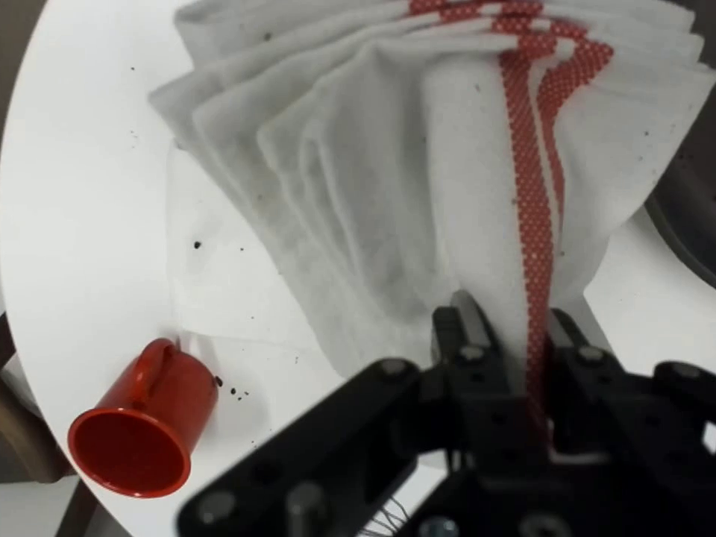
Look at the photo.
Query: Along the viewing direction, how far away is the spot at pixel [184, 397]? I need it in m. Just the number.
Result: 0.436
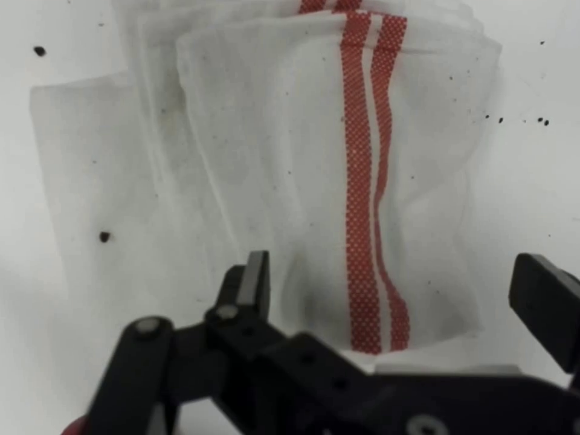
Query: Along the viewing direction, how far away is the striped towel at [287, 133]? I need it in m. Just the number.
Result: 0.214
